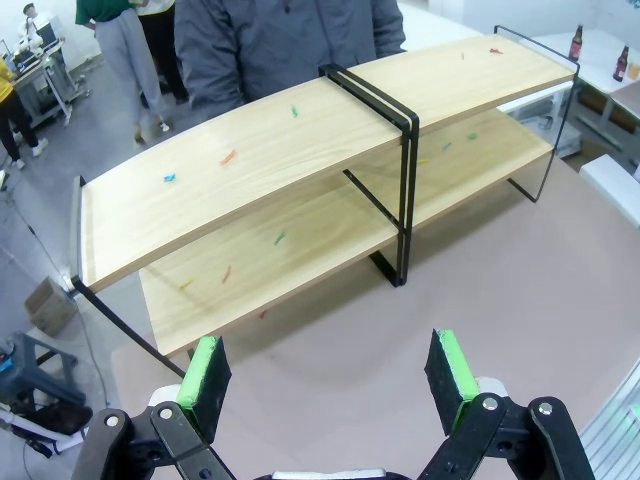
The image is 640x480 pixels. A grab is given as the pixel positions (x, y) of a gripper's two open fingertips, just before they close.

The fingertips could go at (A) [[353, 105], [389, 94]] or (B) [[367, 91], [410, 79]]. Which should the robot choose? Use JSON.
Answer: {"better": "A", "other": "finger_hits_object"}

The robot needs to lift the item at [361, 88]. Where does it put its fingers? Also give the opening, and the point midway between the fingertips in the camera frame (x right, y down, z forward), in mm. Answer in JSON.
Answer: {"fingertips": [[351, 107], [388, 91]], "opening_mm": 64, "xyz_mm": [67, -195, 455]}

